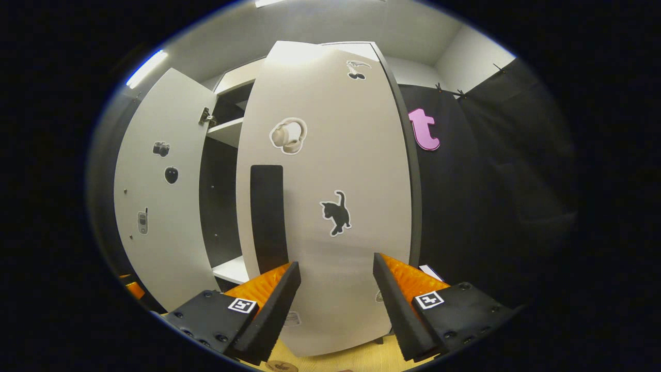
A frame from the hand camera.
I'd like the distance from the camera to pixel [363, 232]. It's roughly 21.8 centimetres from the lens.
pixel [448, 90] or pixel [397, 162] nearer to camera That's pixel [397, 162].
Estimate depth: pixel [428, 101]. Maybe 77.0 centimetres.
Pixel [411, 112] vs pixel [334, 305]: is the first one nearer the camera? Return a boolean. False
How far is pixel [224, 236] from me, looking through this camera? Maybe 46.7 centimetres.
